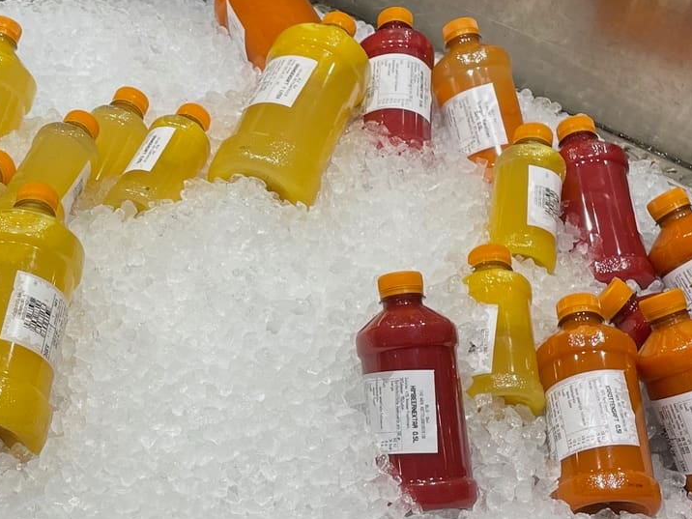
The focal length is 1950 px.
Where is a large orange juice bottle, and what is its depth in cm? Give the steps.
Pixel: (596, 414)
Endpoints: (575, 293), (614, 510)
Span in pixels = √((614 − 575)² + (510 − 293)²) = 220 px
Actual span ≈ 16.3 cm
Distance from the camera = focal length × actual span ÷ span in pixels = 1950 × 16.3 ÷ 220 = 144.5 cm
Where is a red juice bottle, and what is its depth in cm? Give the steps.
Pixel: (417, 396)
Endpoints: (390, 273), (438, 506)
Span in pixels = √((438 − 390)² + (506 − 273)²) = 238 px
Actual span ≈ 17.8 cm
Distance from the camera = focal length × actual span ÷ span in pixels = 1950 × 17.8 ÷ 238 = 145.8 cm
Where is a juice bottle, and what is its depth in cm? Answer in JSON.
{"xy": [7, 325], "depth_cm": 145.1}
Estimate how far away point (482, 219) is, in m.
1.703
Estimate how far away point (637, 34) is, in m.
1.836
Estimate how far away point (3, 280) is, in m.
1.477
